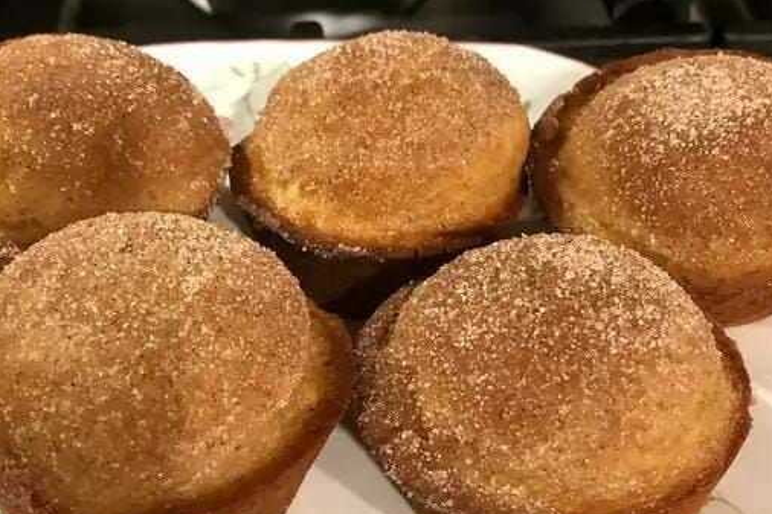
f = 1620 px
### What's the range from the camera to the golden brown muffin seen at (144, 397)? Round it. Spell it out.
Eleven inches

